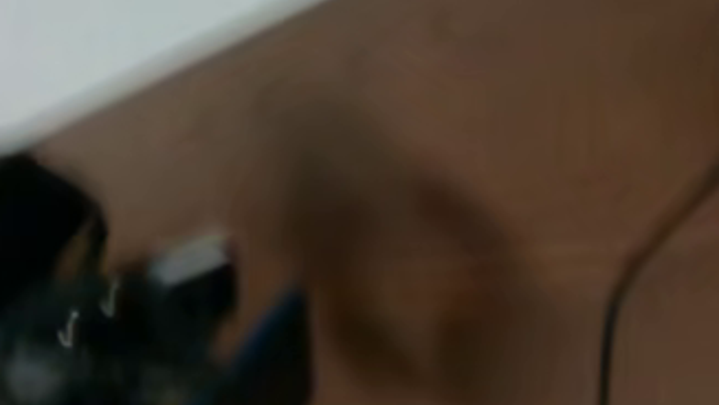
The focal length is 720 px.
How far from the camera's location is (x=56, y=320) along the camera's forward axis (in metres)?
0.310

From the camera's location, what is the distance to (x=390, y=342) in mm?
495

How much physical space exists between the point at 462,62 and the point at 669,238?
22.3cm

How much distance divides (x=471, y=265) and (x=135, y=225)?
39.9cm

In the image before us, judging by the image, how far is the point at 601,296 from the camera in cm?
40.8

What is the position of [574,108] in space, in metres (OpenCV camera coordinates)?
(0.146, -0.063, 0.466)

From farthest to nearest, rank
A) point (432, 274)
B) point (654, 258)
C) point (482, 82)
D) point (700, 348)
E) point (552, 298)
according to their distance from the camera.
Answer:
1. point (482, 82)
2. point (432, 274)
3. point (552, 298)
4. point (654, 258)
5. point (700, 348)

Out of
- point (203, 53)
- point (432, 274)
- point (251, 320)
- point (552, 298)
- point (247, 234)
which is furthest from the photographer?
point (203, 53)

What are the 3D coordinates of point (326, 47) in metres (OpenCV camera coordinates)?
(-0.029, -0.145, 0.663)

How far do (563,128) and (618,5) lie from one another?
9.8 centimetres

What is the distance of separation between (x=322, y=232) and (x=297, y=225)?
2.9 cm

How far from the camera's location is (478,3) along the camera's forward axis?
0.559 meters

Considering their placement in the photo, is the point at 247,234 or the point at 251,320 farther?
the point at 247,234

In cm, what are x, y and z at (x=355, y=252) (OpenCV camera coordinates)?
(-0.1, 3.6, 54.4)

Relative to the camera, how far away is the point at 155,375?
1.056 ft

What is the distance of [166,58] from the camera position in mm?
834

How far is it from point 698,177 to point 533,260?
11.3cm

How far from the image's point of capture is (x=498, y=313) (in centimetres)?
44.9

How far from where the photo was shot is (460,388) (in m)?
0.446

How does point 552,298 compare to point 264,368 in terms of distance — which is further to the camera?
point 552,298

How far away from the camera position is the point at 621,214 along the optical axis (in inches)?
16.43

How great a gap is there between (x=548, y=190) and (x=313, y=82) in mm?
277

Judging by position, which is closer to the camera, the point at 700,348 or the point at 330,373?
the point at 700,348
